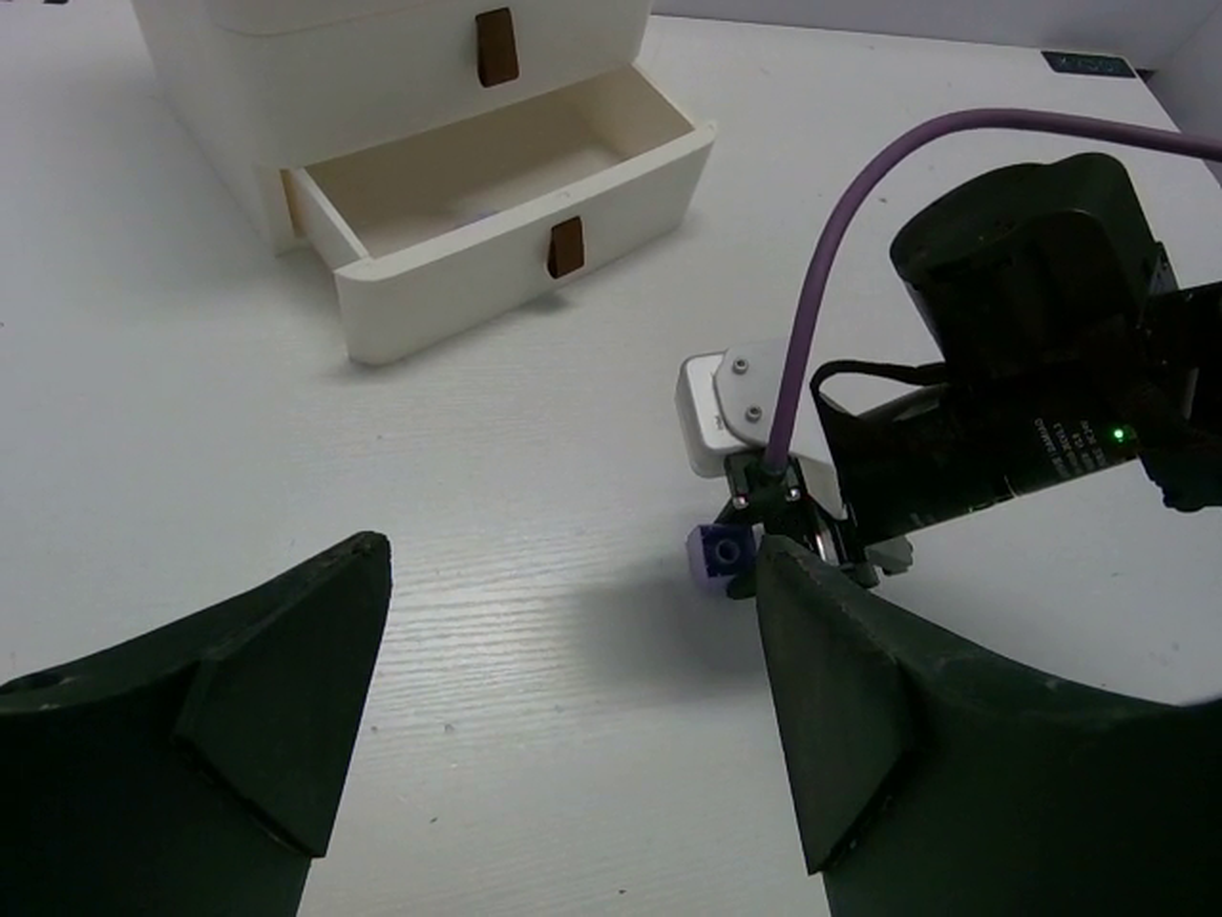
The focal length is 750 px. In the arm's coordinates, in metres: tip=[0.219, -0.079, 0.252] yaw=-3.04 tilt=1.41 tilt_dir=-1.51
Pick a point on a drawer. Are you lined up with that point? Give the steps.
Drawer: pixel (548, 209)
Where the gripper would land if it went straight down: (473, 748)
Offset right in the image ~ 0.011 m
Offset up in the image ~ 0.272 m
Image right, in the arm's axes = (cos(yaw), sin(yaw)) = (cos(-3.04), sin(-3.04)) = (-0.995, -0.101)
Image up, in the arm's axes = (-sin(yaw), cos(yaw)) = (0.101, -0.995)
Move = offset right * image right + offset up * image up = 0.011 * (-0.995, -0.101) + 0.272 * (0.101, -0.995) = (0.017, -0.272) m
New position = tip + move = (0.219, -0.079) + (0.017, -0.272) = (0.236, -0.351) m
Distance to move = sqrt(0.017**2 + (-0.272)**2) = 0.273 m
Lined up (within 0.02 m)? 0.273 >= 0.02, so no
